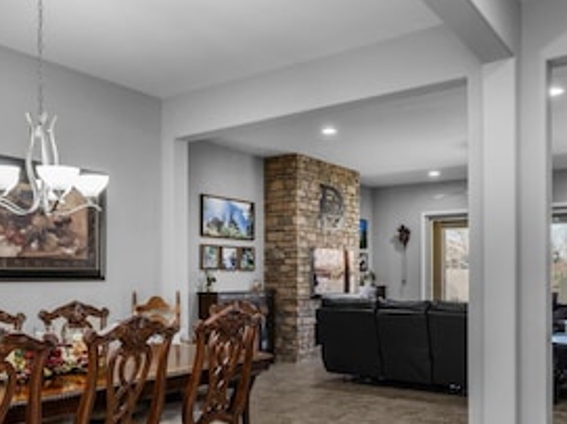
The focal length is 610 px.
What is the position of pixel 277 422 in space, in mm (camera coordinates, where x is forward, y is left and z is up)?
(4490, 45, -1635)

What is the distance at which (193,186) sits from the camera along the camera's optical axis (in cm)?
716

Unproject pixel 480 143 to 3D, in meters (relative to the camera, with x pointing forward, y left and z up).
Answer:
(3.68, -1.18, 0.39)

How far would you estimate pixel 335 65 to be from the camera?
450 cm

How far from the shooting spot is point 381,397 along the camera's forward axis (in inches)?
212

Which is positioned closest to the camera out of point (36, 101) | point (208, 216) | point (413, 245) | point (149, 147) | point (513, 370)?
point (513, 370)

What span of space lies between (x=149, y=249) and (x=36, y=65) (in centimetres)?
166

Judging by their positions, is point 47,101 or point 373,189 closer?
point 47,101

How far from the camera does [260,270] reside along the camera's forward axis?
8.03m

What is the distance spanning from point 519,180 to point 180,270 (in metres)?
3.01

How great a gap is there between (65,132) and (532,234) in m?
3.42

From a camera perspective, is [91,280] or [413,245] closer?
[91,280]

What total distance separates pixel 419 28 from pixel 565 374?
3.38 meters

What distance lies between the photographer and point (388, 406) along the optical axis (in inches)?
198

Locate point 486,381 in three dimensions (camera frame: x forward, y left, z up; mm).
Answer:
(3462, -1204, -1010)

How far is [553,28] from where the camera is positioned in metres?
3.55

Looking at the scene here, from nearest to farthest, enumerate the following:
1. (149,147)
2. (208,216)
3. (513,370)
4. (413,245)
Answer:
(513,370), (149,147), (208,216), (413,245)

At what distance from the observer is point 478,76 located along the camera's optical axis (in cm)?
378

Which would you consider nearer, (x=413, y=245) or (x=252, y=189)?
(x=252, y=189)

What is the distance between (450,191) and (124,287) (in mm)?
6716

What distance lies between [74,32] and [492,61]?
2.66 meters

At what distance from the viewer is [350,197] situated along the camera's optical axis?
9225 mm

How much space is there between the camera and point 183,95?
17.8ft
